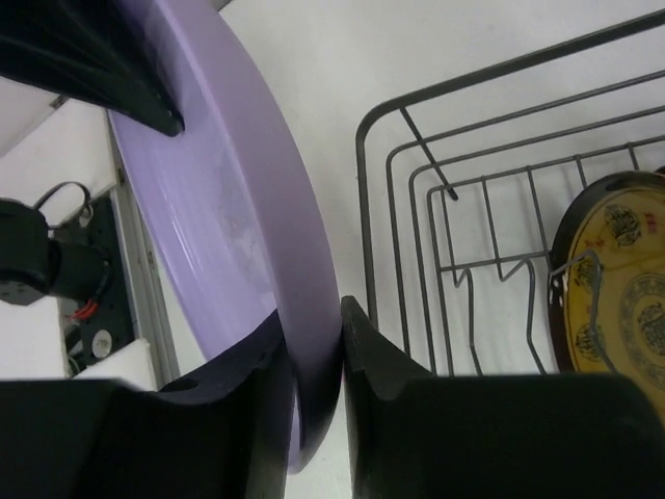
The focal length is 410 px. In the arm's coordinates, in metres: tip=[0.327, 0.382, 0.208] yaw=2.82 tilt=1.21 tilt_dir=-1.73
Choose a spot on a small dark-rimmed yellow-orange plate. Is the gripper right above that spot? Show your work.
Small dark-rimmed yellow-orange plate: pixel (622, 296)
Going straight down, the gripper lands at: (425, 344)
Gap right in the picture: about 0.117 m
Gap up in the picture: about 0.014 m
Picture right, in the arm's axes = (cos(yaw), sin(yaw)) = (cos(2.82), sin(2.82)) = (-0.949, 0.316)
Picture up, in the arm's axes = (-sin(yaw), cos(yaw)) = (-0.316, -0.949)
Move = gap right * picture right + gap up * picture up = 0.117 * (-0.949, 0.316) + 0.014 * (-0.316, -0.949) = (-0.115, 0.024) m
Target = tip + move = (0.327, 0.382) + (-0.115, 0.024) = (0.212, 0.406) m
Length of the move = sqrt((-0.115)^2 + 0.024^2) = 0.117 m
Lined up (within 0.02 m)? 0.117 >= 0.02, so no
